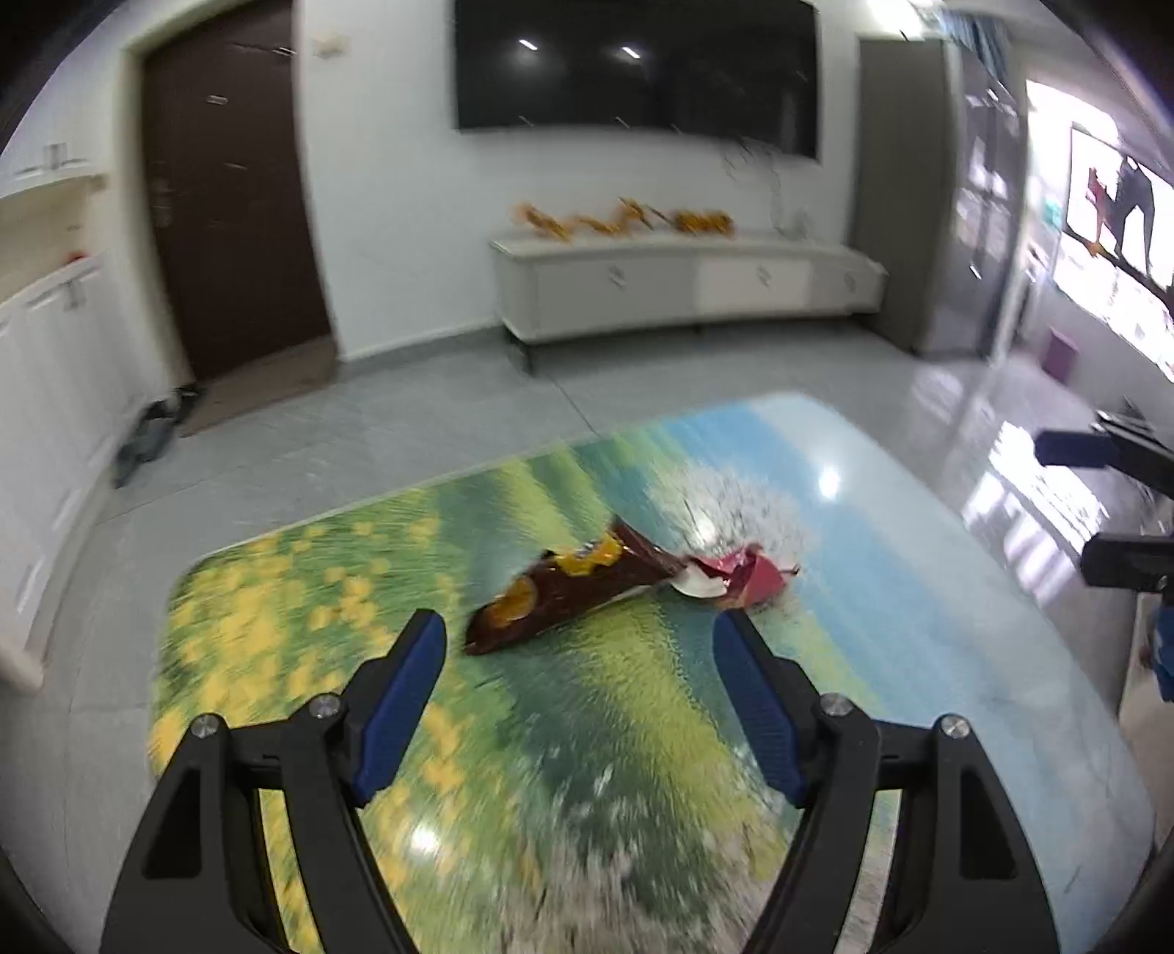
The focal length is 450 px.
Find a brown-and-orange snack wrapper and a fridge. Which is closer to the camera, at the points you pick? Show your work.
Brown-and-orange snack wrapper: at (560, 588), depth: about 20.6 cm
Fridge: at (927, 246), depth: about 138.1 cm
Compare the depths: 20.6 < 138.1
Answer: brown-and-orange snack wrapper
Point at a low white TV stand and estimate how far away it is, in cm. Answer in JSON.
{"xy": [580, 286], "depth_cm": 129.5}
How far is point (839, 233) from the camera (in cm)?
178.5
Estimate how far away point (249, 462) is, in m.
1.13
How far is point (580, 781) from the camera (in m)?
0.16
